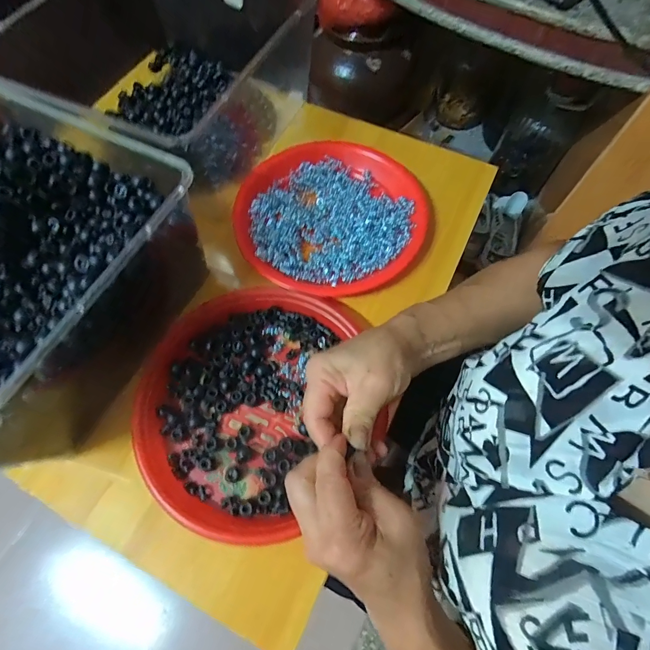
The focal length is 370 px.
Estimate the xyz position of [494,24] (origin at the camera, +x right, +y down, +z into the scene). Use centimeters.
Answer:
(25.4, -45.0, 54.8)

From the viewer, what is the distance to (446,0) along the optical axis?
1.872ft

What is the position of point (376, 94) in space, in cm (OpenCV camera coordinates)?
(15.6, -69.3, 110.0)

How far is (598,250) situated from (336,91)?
102.7 centimetres

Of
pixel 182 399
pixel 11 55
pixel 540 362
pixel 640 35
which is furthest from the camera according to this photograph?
pixel 11 55

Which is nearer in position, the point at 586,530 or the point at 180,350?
the point at 586,530

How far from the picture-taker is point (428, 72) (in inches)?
39.58

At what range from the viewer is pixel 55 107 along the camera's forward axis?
34.5 centimetres

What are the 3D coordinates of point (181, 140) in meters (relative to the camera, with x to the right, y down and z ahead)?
(-0.129, -0.166, 0.330)

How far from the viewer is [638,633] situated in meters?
0.149

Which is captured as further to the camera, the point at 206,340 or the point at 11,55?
the point at 11,55

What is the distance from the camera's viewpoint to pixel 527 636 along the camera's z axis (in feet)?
0.559

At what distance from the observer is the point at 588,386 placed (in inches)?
7.65

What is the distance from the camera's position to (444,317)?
0.307 meters

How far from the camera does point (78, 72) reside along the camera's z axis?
34.19 inches

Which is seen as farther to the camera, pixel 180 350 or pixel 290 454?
pixel 180 350

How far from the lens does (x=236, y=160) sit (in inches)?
19.37

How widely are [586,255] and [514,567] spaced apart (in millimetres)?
221

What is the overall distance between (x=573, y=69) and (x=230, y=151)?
0.525m

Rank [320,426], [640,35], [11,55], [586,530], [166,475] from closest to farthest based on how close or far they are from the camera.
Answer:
[586,530] → [320,426] → [166,475] → [640,35] → [11,55]

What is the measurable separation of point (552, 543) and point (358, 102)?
4.013 feet

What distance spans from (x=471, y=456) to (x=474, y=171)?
1.412 feet

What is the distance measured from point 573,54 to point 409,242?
405 mm
